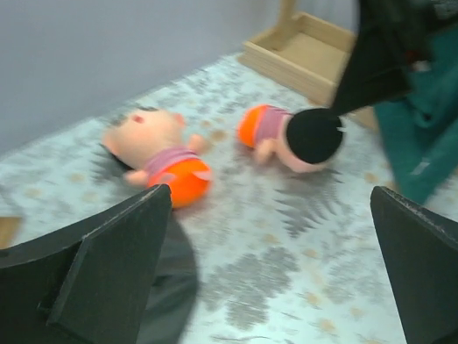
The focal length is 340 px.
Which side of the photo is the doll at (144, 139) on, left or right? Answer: left
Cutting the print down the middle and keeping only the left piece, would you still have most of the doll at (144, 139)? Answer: yes
